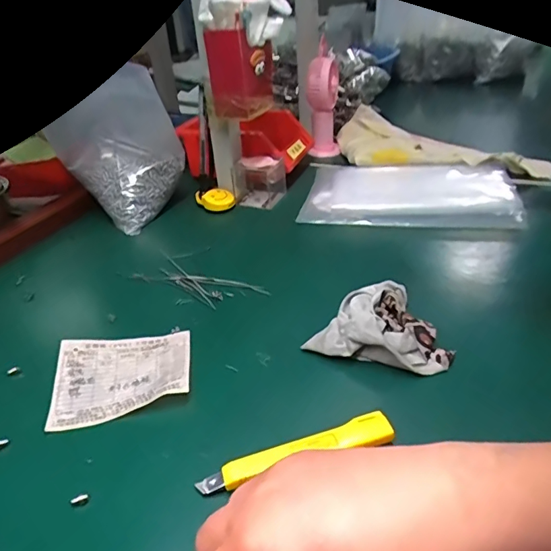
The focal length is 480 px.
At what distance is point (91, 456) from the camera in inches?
13.04

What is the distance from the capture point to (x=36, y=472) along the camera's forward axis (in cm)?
32.6

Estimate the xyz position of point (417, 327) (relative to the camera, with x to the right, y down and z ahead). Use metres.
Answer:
(0.113, 0.041, 0.383)

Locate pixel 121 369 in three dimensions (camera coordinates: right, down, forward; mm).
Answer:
(-129, 79, 404)

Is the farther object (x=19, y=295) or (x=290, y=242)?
(x=290, y=242)

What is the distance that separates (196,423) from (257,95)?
40.5cm

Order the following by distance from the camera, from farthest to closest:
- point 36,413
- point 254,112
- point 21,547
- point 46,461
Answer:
point 254,112
point 36,413
point 46,461
point 21,547

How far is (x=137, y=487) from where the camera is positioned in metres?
0.310

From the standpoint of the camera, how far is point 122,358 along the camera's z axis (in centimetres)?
41.3

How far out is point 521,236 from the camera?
537mm

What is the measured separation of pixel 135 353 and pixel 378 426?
21.6 centimetres

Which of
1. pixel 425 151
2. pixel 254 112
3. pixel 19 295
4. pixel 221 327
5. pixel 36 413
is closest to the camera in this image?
pixel 36 413

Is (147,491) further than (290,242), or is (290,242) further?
(290,242)

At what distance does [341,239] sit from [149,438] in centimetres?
34.0

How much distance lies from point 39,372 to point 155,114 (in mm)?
348

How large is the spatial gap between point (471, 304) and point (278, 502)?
406 millimetres

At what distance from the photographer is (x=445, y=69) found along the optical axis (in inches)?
53.95

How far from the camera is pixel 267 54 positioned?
589mm

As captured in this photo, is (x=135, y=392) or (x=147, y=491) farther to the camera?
(x=135, y=392)

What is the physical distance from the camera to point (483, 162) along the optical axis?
0.685 metres

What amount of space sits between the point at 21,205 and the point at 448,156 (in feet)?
1.955

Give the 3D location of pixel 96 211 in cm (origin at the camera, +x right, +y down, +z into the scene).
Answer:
(-24.2, -8.7, 65.0)

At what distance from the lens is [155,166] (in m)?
0.635
